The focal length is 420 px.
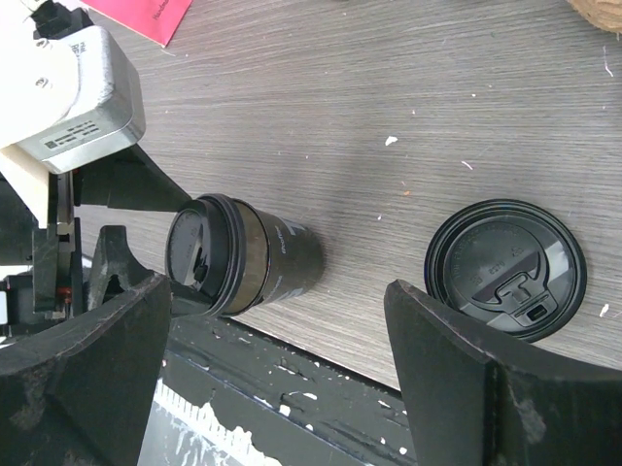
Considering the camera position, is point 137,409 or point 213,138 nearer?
point 137,409

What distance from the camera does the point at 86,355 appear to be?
0.084 m

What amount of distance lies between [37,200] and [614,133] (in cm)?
31.2

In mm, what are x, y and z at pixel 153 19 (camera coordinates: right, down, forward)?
(-192, -260, 500)

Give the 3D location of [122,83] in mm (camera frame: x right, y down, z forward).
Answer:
(-65, -52, 142)

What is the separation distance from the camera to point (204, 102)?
480mm

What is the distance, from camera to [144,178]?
0.879 feet

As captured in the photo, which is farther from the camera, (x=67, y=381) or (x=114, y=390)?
(x=114, y=390)

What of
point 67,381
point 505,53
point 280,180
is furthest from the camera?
point 280,180

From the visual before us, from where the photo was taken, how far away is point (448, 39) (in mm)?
323

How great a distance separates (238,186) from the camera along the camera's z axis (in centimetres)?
44.0

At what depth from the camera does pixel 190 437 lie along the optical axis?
1.476ft

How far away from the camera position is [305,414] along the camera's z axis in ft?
1.220

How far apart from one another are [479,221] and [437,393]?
0.691ft

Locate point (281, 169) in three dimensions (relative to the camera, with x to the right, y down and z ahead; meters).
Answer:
(-0.029, -0.062, 0.408)

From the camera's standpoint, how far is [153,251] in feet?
1.705

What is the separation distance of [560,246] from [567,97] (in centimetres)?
9.7

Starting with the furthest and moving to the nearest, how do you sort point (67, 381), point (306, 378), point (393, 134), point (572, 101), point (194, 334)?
point (194, 334), point (306, 378), point (393, 134), point (572, 101), point (67, 381)

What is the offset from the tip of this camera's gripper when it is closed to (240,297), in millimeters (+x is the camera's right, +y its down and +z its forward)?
(-36, 24, 135)

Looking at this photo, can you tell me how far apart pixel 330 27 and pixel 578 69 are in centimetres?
20.5

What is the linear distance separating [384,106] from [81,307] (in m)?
0.269

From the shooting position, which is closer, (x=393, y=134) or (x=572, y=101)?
(x=572, y=101)

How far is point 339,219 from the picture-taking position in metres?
0.367

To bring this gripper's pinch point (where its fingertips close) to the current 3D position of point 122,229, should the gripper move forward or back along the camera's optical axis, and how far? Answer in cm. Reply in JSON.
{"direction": "forward", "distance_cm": 2.6}

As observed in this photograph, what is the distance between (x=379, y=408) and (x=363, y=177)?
18.7 centimetres

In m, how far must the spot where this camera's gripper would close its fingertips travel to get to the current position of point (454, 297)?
0.183

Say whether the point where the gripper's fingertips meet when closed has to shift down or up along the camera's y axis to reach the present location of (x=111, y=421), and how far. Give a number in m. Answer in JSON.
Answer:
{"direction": "down", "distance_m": 0.025}
